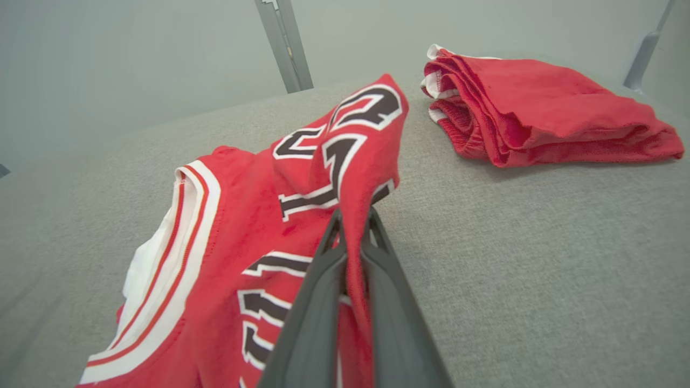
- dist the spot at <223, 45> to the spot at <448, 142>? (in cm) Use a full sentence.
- The segment joining the spot at <223, 45> and the spot at <448, 142> has a length of 64.2 cm.
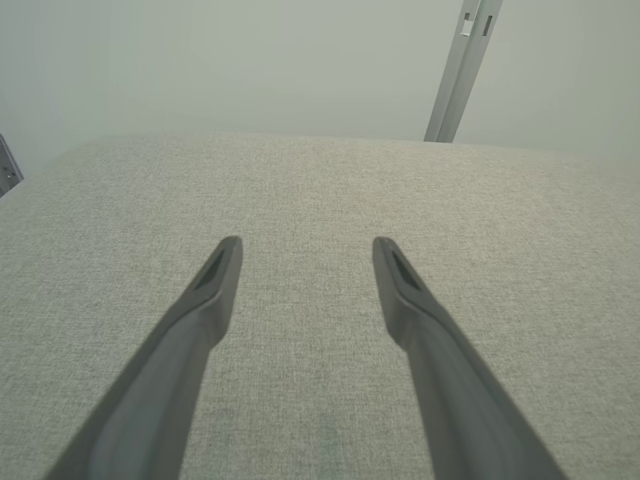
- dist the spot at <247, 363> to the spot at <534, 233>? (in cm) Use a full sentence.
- The segment joining the spot at <247, 363> and the spot at <534, 233> has a length of 25.7 cm.
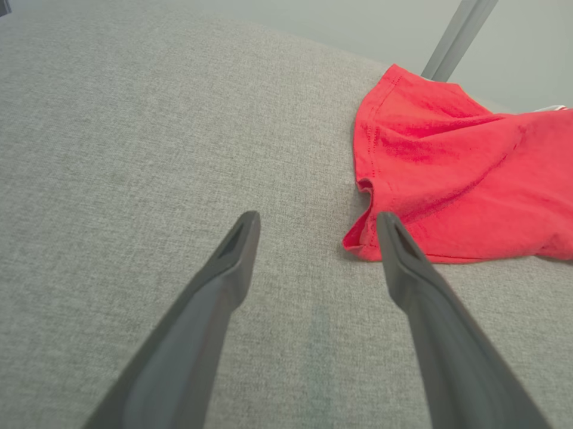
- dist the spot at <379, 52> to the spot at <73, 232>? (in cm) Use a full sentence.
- The segment joining the spot at <379, 52> and the spot at <73, 232> has a length of 71.3 cm.
